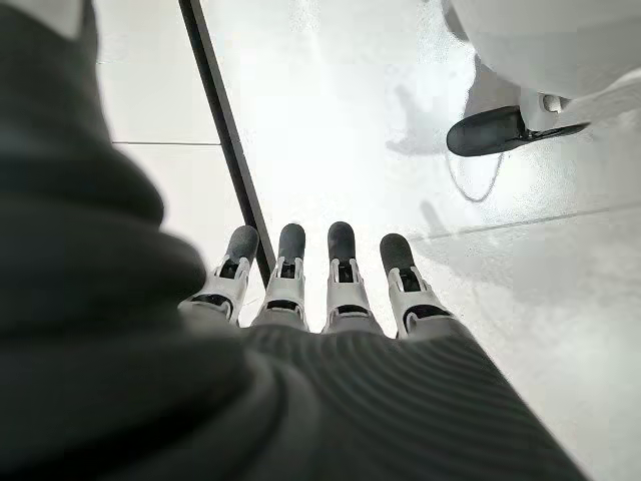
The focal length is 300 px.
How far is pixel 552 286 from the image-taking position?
0.445m

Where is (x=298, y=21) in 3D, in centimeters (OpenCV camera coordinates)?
(0.6, -30.7, 41.0)

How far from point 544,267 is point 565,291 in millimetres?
44

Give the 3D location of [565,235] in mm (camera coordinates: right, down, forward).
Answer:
(394, -10, 427)

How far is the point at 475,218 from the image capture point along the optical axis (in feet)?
1.592

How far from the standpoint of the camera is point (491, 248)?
48.2 cm

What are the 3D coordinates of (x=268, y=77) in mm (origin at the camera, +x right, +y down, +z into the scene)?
(-41, -261, 468)

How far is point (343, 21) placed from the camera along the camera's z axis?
0.395 meters

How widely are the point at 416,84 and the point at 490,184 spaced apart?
7.58 inches

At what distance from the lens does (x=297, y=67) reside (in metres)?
0.447

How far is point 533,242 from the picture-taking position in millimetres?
449

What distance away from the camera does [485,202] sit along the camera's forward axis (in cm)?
47.2

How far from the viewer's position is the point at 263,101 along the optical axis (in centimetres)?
49.2

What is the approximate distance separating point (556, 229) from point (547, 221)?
0.016 m

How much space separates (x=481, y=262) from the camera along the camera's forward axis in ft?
1.619

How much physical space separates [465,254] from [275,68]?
0.432 m
